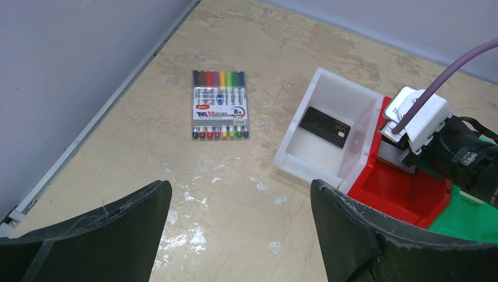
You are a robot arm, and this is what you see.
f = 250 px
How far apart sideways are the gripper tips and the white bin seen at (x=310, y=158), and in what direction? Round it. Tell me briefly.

Looks like 11 cm to the right.

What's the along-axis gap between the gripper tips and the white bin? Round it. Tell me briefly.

Looks like 19 cm.

